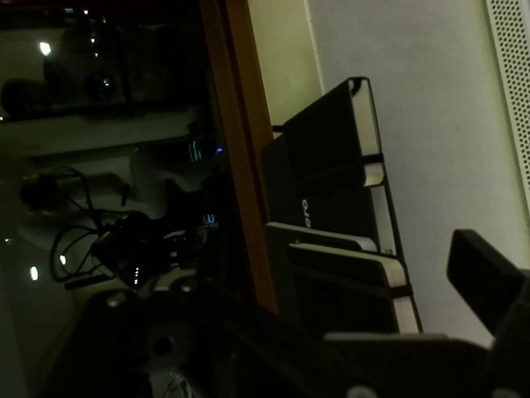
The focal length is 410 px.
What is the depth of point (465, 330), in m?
0.37
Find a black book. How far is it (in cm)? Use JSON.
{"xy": [332, 131], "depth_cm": 27.7}
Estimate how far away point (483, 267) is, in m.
0.14
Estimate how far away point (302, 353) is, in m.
0.08
